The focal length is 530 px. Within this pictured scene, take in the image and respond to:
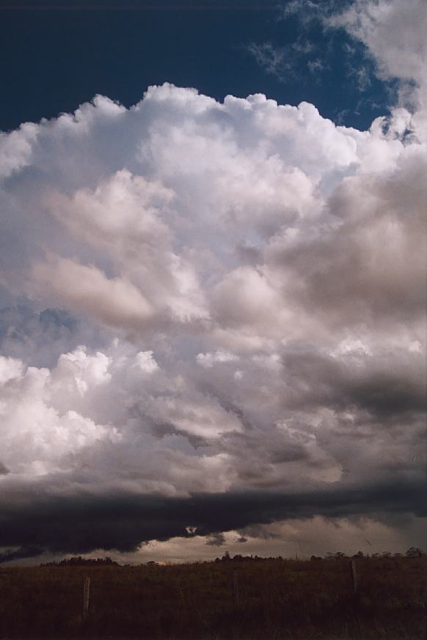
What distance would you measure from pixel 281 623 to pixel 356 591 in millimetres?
4434

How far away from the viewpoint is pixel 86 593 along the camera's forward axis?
20.0 meters

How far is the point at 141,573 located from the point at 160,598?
20.6 meters

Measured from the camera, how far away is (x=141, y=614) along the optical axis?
1892 centimetres

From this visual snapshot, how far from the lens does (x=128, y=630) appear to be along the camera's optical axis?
700 inches

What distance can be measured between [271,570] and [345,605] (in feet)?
84.5

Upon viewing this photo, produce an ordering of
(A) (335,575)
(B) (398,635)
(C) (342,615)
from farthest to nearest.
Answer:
(A) (335,575)
(C) (342,615)
(B) (398,635)

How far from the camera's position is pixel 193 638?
16500mm

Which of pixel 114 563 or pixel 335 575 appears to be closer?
pixel 335 575

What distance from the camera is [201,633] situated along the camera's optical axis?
17047 mm

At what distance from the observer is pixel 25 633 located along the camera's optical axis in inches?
723

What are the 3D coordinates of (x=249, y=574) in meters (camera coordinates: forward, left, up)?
(38.47, -2.59, -18.52)

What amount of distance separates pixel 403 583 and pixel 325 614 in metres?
9.40

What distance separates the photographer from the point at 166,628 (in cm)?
1775

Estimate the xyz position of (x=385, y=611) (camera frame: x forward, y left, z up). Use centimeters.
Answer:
(1784, -581, -983)

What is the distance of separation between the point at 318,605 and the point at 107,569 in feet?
123

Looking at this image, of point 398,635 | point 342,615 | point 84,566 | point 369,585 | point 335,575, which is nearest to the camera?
point 398,635

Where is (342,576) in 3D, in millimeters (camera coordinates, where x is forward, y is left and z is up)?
(34188, -8372, -16601)

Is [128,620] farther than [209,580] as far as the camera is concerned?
No

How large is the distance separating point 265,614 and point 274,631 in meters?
1.57

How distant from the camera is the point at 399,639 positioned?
14.4 metres

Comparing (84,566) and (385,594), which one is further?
(84,566)

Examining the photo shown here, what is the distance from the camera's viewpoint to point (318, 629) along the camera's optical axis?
1653 cm
